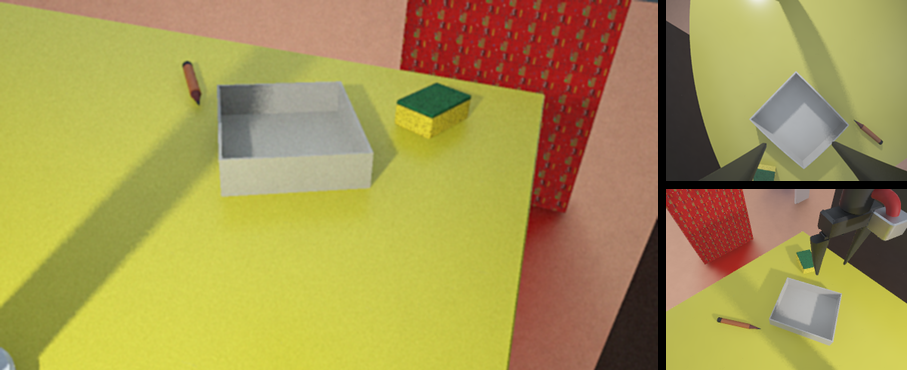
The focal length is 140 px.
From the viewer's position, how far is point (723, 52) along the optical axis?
38.1cm

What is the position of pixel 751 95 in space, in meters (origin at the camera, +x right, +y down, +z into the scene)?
(-0.099, 0.013, 0.376)

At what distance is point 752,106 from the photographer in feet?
1.23

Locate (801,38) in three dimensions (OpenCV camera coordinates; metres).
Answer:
(0.045, -0.153, 0.378)

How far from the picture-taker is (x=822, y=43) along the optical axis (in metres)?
0.38

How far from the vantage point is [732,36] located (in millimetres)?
383

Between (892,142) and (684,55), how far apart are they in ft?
3.47

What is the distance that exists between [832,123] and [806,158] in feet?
0.41

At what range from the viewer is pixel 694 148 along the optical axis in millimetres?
512

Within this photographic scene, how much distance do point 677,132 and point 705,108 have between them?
0.25 metres

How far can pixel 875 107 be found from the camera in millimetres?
367

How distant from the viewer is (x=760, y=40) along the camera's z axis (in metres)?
0.38

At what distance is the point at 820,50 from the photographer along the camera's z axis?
37.6cm

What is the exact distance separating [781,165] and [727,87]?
0.28 metres

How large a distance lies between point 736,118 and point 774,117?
0.11 metres

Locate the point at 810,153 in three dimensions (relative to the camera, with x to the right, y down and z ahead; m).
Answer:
(0.071, 0.181, 0.363)

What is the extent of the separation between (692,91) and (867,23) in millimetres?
867

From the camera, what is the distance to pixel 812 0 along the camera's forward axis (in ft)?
1.25
